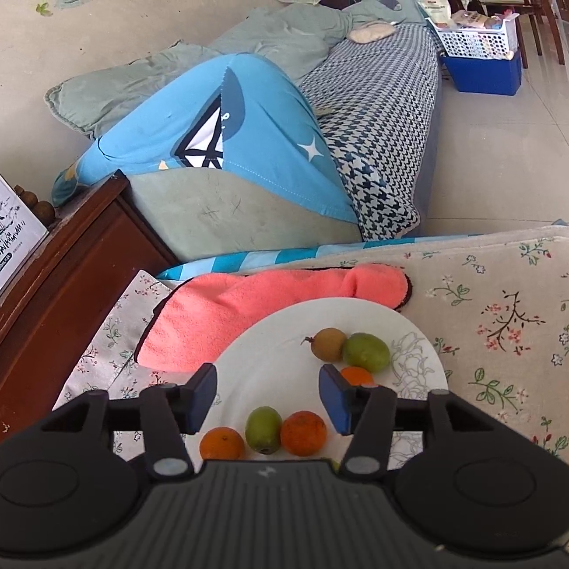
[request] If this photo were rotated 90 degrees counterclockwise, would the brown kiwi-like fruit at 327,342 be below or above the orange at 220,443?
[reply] above
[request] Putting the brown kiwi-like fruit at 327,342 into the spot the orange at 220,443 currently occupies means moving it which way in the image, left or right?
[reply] left
